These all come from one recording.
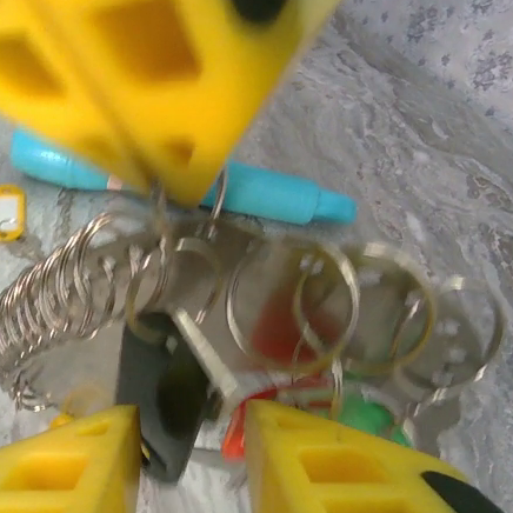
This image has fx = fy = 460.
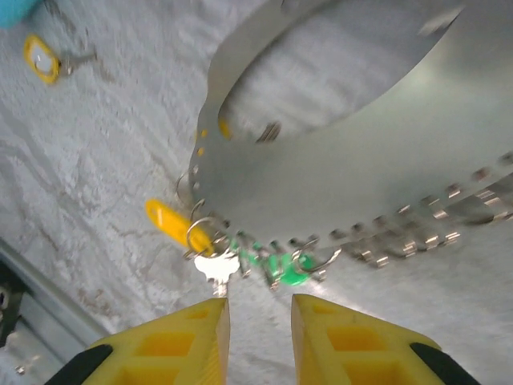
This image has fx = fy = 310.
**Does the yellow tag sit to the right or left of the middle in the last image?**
left

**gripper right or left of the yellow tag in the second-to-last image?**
right

